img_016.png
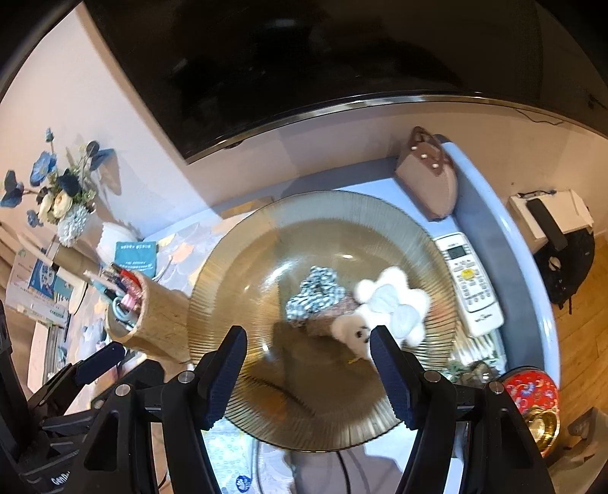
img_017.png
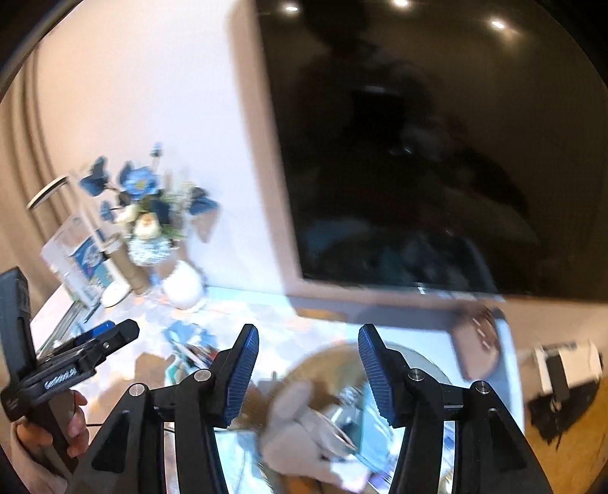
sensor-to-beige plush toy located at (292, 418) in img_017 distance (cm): 24.4
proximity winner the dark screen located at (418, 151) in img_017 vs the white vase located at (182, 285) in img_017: dark screen
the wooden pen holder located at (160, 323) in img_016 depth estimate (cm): 20.9
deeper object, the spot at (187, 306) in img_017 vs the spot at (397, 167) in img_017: spot at (187, 306) in img_017
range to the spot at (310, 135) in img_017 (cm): 18.1
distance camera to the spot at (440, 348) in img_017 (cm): 34.7
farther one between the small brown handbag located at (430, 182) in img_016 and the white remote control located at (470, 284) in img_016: small brown handbag
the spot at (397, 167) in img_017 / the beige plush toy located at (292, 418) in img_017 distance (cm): 29.3
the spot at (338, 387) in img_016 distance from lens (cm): 22.0
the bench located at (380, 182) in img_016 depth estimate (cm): 33.8
